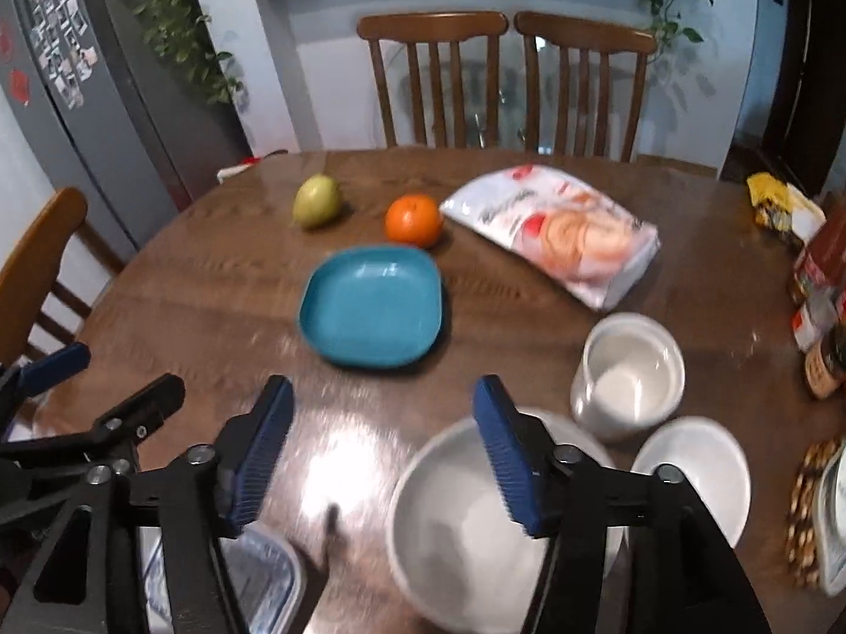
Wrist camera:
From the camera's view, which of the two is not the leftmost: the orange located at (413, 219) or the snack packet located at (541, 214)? The snack packet.
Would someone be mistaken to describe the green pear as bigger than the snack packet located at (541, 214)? Yes.
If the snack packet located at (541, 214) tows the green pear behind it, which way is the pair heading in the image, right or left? Right.
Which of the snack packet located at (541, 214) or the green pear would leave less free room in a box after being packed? The snack packet.
